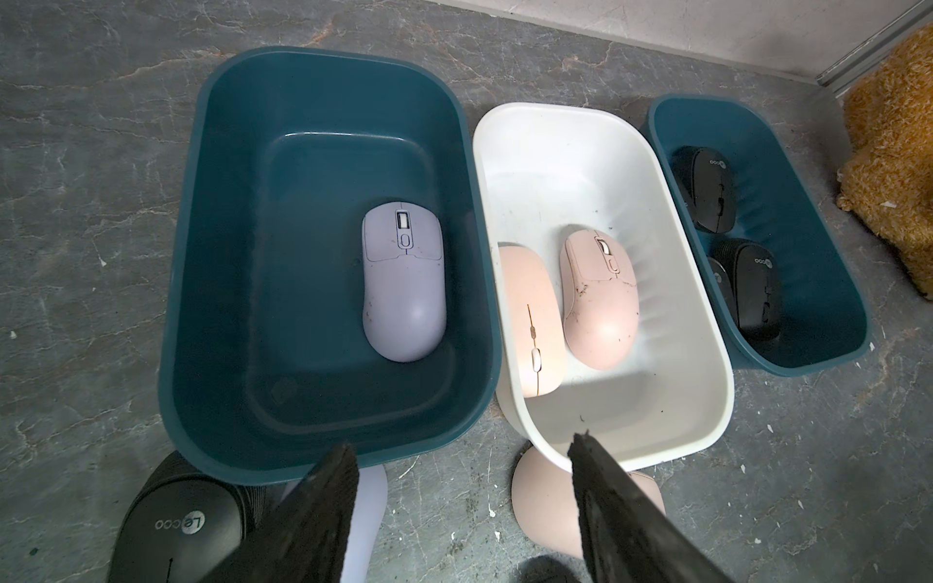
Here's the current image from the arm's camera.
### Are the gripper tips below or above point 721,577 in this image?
above

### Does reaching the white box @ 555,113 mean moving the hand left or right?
right

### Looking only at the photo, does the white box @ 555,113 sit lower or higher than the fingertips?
higher

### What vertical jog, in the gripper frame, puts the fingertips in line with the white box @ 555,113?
8.0 centimeters up

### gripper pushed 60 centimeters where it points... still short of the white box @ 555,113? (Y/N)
N

